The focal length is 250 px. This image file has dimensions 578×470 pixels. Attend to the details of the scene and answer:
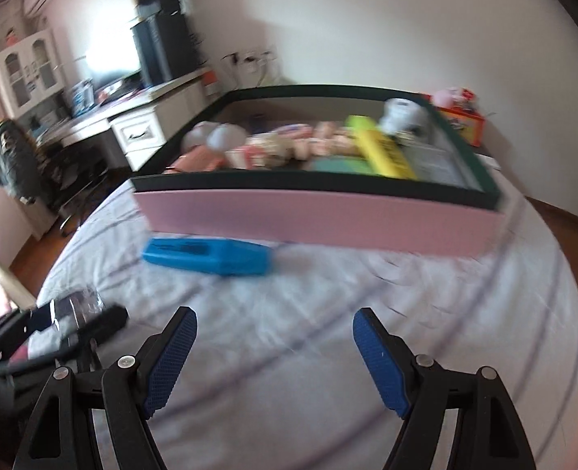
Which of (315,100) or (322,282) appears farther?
(315,100)

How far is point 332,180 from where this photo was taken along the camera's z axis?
0.467 feet

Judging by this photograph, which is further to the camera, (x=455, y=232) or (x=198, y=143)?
(x=198, y=143)

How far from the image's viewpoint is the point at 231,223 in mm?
182

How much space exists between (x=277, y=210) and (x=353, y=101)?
23.7cm

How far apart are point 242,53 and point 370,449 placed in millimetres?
1467

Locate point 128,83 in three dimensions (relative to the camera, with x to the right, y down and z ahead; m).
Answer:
(-0.999, -0.989, 1.138)

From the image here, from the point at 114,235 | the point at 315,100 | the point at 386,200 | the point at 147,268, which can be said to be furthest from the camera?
the point at 315,100

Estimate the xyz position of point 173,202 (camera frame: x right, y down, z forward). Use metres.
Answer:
(-0.088, -0.025, 0.177)

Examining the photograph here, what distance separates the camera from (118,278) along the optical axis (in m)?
0.168

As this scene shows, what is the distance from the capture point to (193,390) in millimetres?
111

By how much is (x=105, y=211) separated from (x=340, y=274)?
0.869ft

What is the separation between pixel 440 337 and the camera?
12.0 centimetres

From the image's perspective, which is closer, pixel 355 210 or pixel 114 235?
pixel 355 210

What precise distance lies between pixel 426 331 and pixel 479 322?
4.2 cm

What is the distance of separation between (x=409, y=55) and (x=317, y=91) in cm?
106.6

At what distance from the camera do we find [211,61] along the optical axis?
3.590ft

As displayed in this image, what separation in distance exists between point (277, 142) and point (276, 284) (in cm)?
12.1

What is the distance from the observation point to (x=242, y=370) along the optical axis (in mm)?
120

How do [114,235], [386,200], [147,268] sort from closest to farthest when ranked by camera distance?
1. [386,200]
2. [147,268]
3. [114,235]

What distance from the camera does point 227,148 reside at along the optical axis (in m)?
0.221

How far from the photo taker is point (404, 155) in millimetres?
190

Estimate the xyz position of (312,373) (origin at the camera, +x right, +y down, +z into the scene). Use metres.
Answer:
(0.013, 0.072, 0.117)
